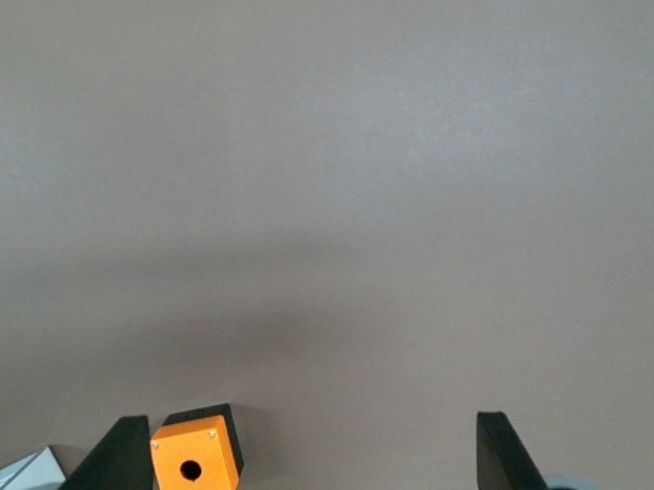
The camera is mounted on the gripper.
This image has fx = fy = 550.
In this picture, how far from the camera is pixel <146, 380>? about 63.2 cm
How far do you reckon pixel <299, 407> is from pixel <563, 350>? about 30.1 cm
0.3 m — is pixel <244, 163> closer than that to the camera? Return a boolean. false
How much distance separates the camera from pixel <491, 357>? about 61.1 cm
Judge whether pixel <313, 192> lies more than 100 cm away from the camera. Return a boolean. false
